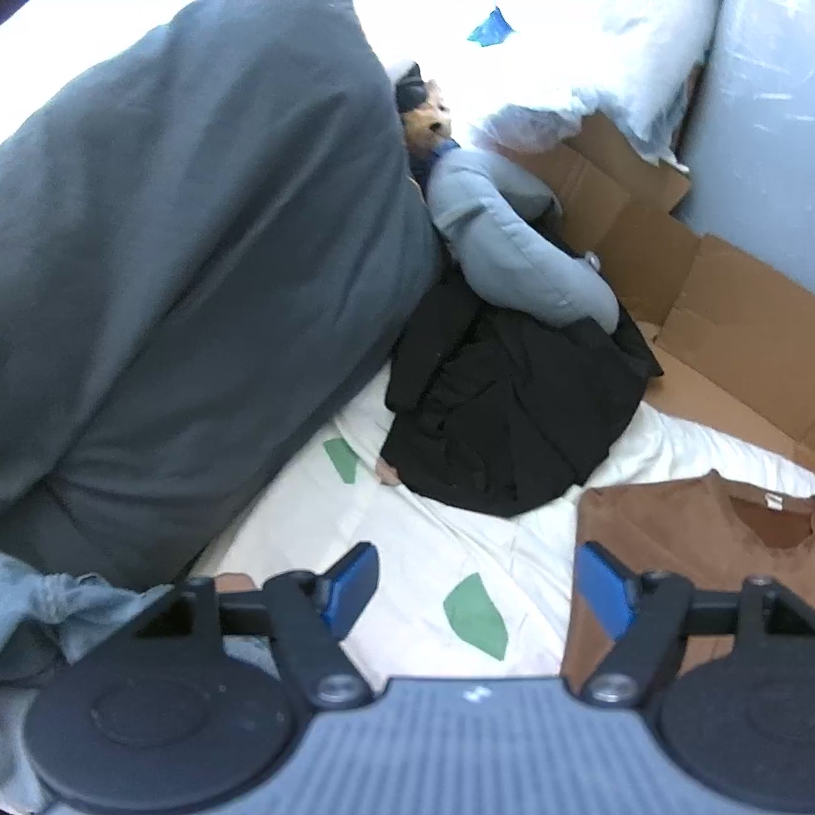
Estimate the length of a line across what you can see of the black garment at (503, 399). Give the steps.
True span: about 24.9 cm
Opposite edges: (391, 375), (626, 426)
Span in the image = sqrt((626 - 391)^2 + (426 - 375)^2) = 240 px
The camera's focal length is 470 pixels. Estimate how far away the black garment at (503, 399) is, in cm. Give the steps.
Depth = focal length * true span / span in the image = 470 * 24.9 / 240 = 48.8 cm
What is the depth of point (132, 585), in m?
0.322
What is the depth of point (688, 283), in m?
0.583
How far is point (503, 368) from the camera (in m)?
0.459
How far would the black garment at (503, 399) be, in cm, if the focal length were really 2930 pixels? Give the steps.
Depth = focal length * true span / span in the image = 2930 * 24.9 / 240 = 304.0 cm
